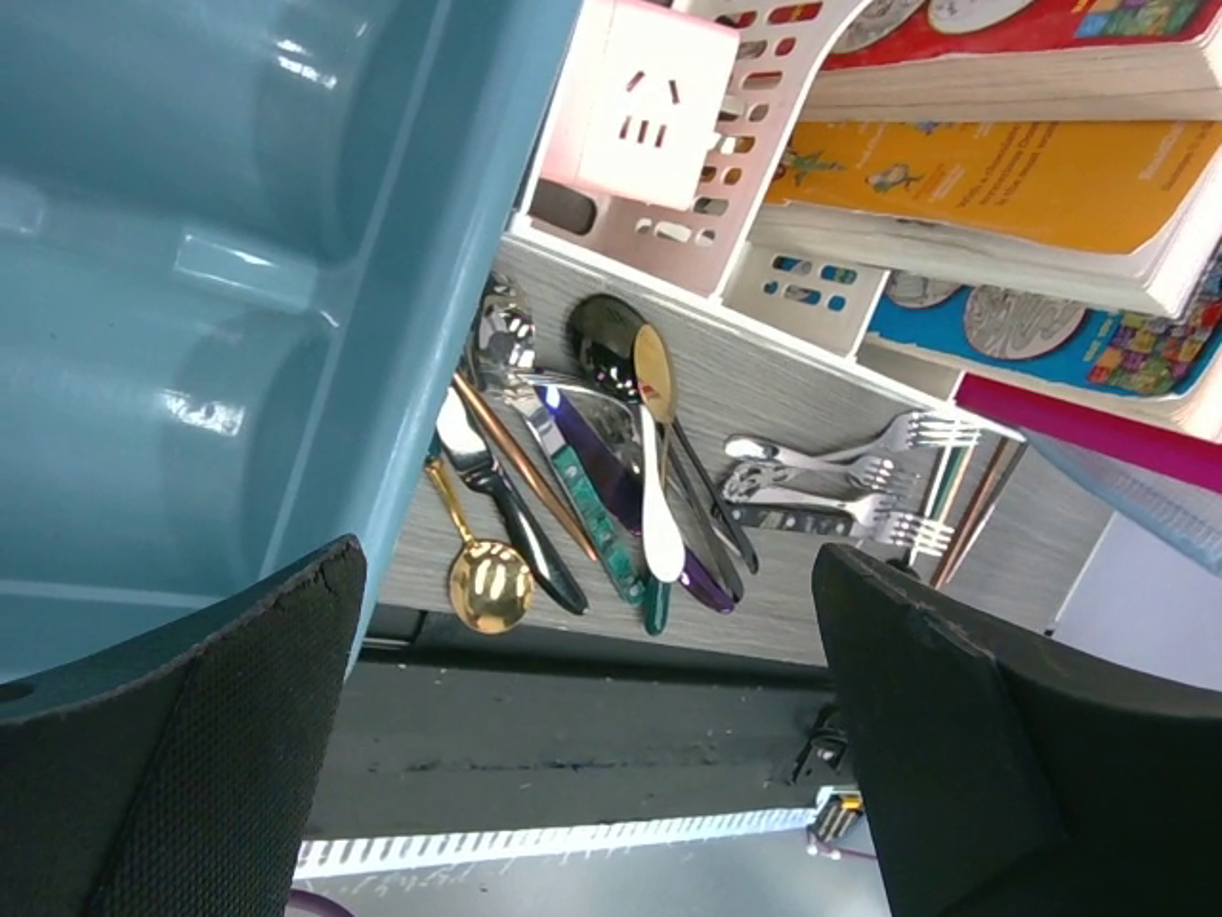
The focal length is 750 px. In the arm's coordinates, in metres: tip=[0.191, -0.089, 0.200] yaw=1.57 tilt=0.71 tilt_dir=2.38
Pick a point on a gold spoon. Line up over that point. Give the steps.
Gold spoon: pixel (489, 574)
Going straight down, the gripper lands at: (437, 420)
Offset right in the image ≈ 0.045 m
Offset up in the image ≈ -0.110 m
Image right, in the arm's axes = (cos(yaw), sin(yaw)) = (cos(1.57), sin(1.57)) = (0.001, 1.000)
Image up, in the arm's axes = (-sin(yaw), cos(yaw)) = (-1.000, 0.001)
Move = offset right * image right + offset up * image up = 0.045 * (0.001, 1.000) + (-0.110) * (-1.000, 0.001) = (0.110, 0.045) m
New position = tip + move = (0.191, -0.089) + (0.110, 0.045) = (0.301, -0.044) m
Length of the move = sqrt(0.110^2 + 0.045^2) = 0.119 m
Lined up before moving (within 0.02 m)? 0.119 >= 0.02, so no
